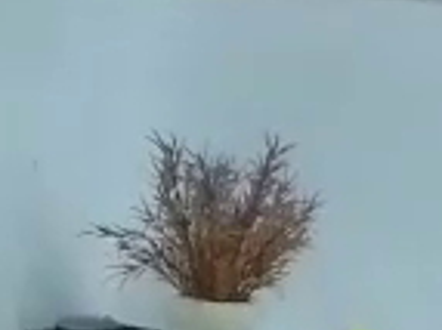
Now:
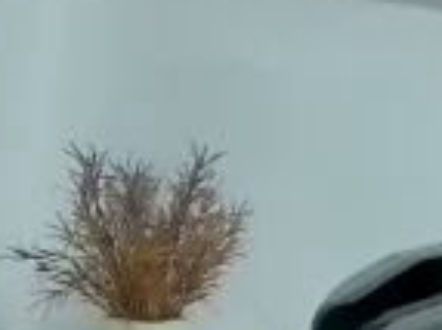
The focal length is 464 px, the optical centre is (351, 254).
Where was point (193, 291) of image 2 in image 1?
[261, 276]
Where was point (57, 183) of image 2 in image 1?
[140, 168]
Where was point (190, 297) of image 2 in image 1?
[258, 282]
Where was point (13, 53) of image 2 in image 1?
[109, 52]
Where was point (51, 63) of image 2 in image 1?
[144, 62]
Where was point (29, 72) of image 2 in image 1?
[124, 70]
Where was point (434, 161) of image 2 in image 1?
out of view
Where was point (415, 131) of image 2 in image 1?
out of view
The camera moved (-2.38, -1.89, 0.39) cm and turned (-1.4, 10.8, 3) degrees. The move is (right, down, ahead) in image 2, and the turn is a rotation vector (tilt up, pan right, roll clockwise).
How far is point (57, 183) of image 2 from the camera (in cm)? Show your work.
In image 1: (140, 168)
Lens distortion: too large to triangulate
Estimated depth ~ 61.2 cm
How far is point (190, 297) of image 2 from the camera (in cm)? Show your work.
In image 1: (258, 282)
Lens distortion: too large to triangulate
Estimated depth ~ 49.1 cm
